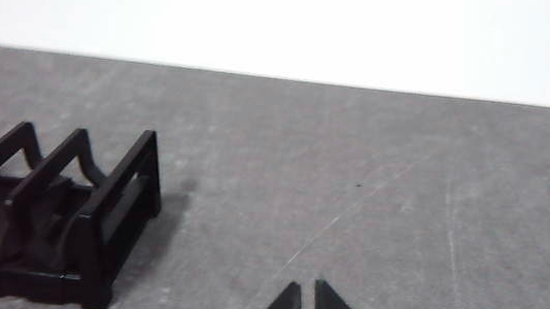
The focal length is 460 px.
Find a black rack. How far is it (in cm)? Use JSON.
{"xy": [52, 239], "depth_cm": 31.8}
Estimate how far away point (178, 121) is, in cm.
56.6
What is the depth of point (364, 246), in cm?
40.2
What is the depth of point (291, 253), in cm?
38.3
